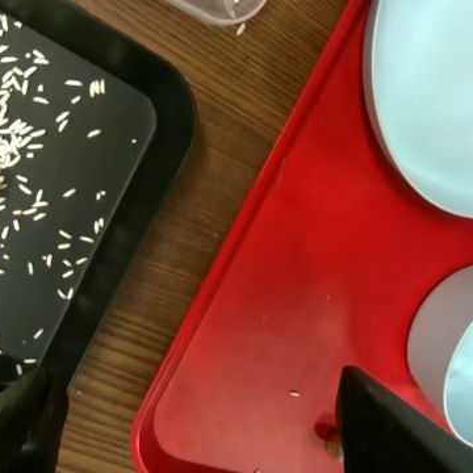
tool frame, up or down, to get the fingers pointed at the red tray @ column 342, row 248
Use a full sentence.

To aim directly at the red tray @ column 342, row 248, the end effector must shift, in its own frame, down.

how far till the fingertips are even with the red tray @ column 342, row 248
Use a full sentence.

The fingertips would come level with the red tray @ column 342, row 248 after a forward move of 15.2 cm.

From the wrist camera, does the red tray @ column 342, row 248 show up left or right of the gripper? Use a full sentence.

To line up with the red tray @ column 342, row 248, the gripper must shift right.

